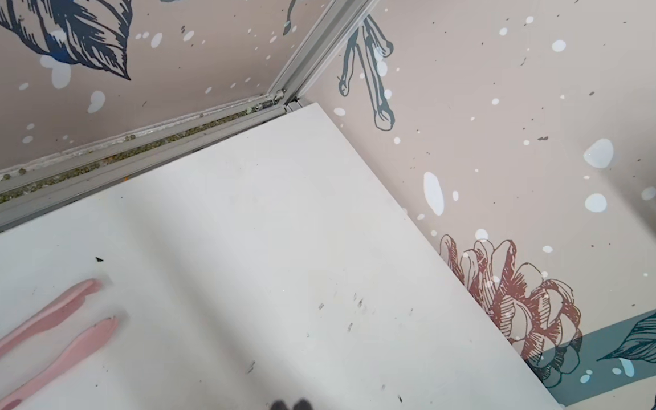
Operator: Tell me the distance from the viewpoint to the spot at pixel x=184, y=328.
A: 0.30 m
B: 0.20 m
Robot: A
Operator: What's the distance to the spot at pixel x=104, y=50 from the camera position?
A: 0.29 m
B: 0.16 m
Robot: A
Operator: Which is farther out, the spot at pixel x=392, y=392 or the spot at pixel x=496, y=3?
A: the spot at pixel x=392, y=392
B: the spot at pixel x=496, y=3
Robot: B
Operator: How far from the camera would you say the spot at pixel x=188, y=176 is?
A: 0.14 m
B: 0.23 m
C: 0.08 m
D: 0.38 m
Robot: D
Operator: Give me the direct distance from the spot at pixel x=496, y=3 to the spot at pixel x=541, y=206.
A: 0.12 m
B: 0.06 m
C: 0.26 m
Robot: C
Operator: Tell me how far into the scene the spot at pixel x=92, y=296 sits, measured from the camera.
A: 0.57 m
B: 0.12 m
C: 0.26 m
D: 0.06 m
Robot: C
